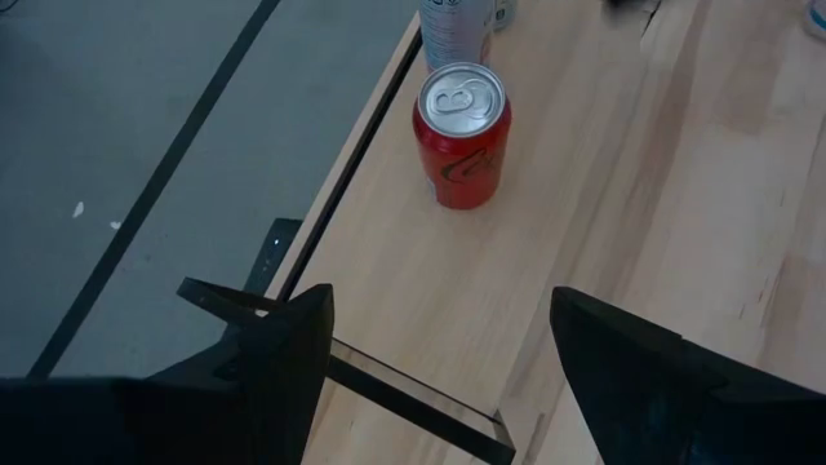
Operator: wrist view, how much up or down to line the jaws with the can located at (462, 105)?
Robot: Target offset 4.4 centimeters up.
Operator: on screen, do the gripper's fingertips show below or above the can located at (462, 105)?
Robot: The gripper's fingertips appear below the can located at (462, 105) in the image.
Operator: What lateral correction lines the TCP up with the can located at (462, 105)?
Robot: Around 1.8 centimeters to the right.
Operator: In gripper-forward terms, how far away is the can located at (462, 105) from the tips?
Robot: 17.4 centimeters forward.
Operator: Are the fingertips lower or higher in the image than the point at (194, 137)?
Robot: The fingertips are lower in the image.
